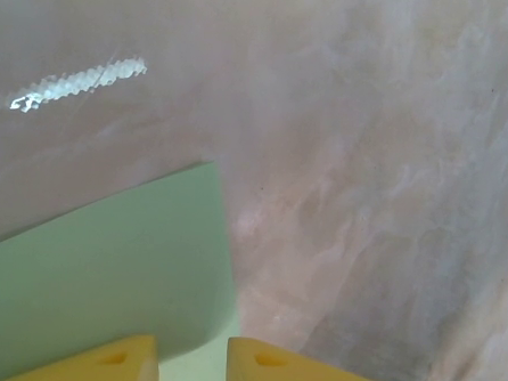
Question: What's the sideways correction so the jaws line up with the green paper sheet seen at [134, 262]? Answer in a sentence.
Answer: For the fingers to line up with the green paper sheet seen at [134, 262], the hand should shift 11 millimeters to the left.

